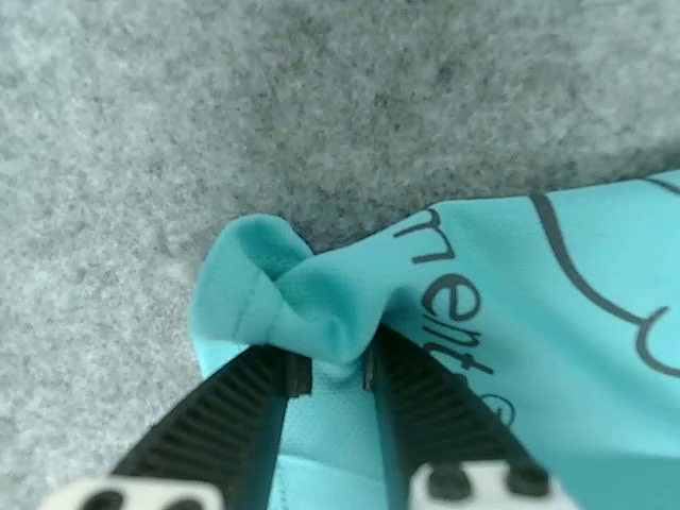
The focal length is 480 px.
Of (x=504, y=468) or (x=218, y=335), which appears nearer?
(x=504, y=468)

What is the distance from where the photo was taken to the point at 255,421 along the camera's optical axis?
0.09m

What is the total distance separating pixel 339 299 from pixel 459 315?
0.03 metres

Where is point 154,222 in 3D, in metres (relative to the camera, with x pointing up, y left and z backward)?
(0.008, 0.045, -0.118)

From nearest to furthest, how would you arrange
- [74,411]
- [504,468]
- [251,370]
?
[504,468] → [251,370] → [74,411]

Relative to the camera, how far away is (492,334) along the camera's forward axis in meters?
0.11

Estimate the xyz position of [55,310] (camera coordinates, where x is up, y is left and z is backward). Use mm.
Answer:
(-14, 74, -126)

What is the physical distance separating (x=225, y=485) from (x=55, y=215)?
0.262ft

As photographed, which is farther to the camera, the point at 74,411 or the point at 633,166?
the point at 74,411

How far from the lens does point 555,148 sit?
11.2 cm

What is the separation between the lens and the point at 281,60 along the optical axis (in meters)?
0.11

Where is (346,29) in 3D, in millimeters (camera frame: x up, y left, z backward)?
(49, -2, -105)

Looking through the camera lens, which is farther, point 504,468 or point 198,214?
point 198,214

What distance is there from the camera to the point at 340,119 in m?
0.11

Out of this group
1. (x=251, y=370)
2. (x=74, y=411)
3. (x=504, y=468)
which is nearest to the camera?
(x=504, y=468)

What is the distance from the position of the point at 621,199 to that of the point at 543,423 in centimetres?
5.7

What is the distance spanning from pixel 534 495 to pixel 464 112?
7.8 centimetres

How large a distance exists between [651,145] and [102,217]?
0.432 feet

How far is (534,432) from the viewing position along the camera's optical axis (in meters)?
0.12

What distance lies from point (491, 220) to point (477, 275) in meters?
0.01

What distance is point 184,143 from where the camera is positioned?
11.2 cm

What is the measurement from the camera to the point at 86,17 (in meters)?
0.10

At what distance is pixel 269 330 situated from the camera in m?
0.11
